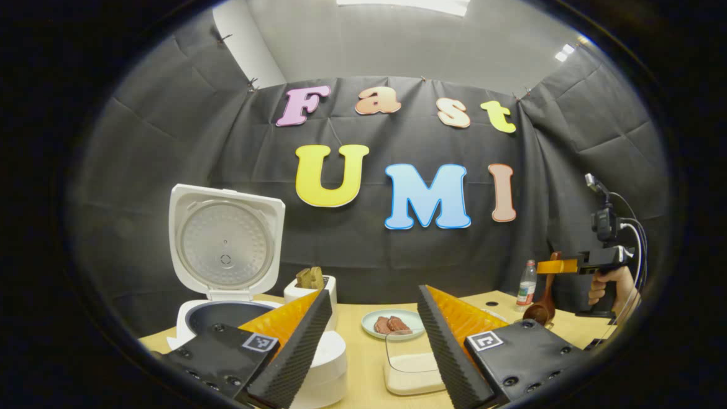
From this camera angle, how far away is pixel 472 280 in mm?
753

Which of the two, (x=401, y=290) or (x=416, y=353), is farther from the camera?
(x=401, y=290)

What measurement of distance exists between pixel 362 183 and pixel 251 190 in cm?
55.7

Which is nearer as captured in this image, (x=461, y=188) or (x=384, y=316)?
(x=384, y=316)

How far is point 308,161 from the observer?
2.997 ft

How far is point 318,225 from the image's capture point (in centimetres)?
87.0

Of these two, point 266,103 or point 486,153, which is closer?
point 486,153

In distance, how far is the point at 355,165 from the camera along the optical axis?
89.9 cm

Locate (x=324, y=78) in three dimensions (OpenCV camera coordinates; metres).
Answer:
(-0.269, -0.947, 1.055)

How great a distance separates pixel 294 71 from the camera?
2045 millimetres

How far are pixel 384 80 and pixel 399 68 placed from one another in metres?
1.462

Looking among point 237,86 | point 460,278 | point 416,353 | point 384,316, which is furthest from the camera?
point 237,86

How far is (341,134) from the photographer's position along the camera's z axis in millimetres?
950

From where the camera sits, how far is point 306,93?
1.024 metres

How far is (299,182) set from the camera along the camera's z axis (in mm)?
892

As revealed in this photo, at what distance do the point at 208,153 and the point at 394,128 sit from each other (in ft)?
3.332

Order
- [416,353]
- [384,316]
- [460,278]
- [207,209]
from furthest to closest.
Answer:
[460,278] → [384,316] → [416,353] → [207,209]

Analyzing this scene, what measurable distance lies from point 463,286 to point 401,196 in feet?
1.833

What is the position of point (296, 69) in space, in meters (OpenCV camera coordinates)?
(-0.940, -2.078, 2.008)

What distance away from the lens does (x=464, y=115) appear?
2.969ft

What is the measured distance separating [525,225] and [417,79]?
1.126 m

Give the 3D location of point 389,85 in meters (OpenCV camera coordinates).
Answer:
(0.146, -0.816, 0.993)

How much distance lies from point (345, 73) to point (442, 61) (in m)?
1.275
